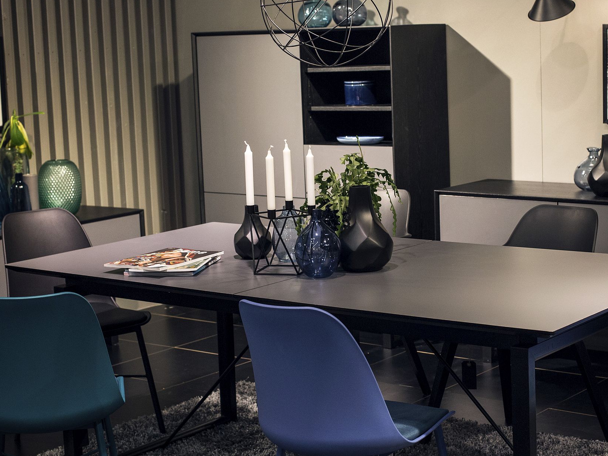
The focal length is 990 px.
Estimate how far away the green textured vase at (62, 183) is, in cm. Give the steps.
Edges: (68, 159), (68, 211)
Physical span ~ 29.8 cm
Span in the image = 211 - 159 = 52 px
Depth = focal length * physical span / span in the image = 990 * 29.8 / 52 = 567.3 cm
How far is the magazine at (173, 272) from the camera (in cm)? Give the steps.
Edges: (123, 273), (221, 258)
Physical span ~ 34.5 cm
Span in the image = sqrt((221 - 123)**2 + (273 - 258)**2) = 99 px
Depth = focal length * physical span / span in the image = 990 * 34.5 / 99 = 345.0 cm
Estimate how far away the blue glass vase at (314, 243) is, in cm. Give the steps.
Edges: (317, 209), (317, 278)
Physical span ~ 23.3 cm
Span in the image = 278 - 209 = 69 px
Depth = focal length * physical span / span in the image = 990 * 23.3 / 69 = 334.3 cm
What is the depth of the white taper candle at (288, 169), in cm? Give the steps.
Edges: (286, 141), (289, 206)
Physical span ~ 22.4 cm
Span in the image = sqrt((289 - 286)**2 + (206 - 141)**2) = 65 px
Depth = focal length * physical span / span in the image = 990 * 22.4 / 65 = 341.2 cm
